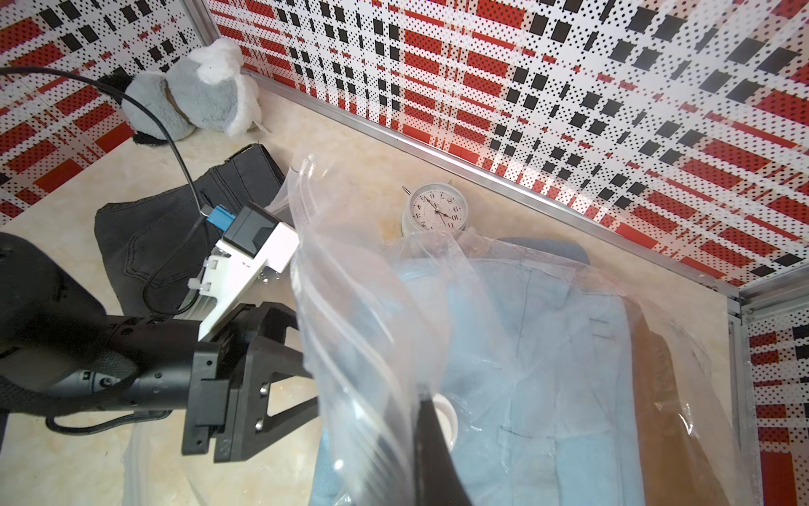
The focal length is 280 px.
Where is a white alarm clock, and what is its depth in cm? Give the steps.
Position in the image: (436, 209)
Edges: (404, 210), (467, 204)
Span in pixels = √((467 - 404)² + (210 - 204)²) = 63 px
Actual span ≈ 10.7 cm
Depth = focal length · actual span / span in pixels = 280 · 10.7 / 63 = 47.6 cm
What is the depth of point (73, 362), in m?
0.159
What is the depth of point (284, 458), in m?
0.345
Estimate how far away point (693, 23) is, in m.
0.312
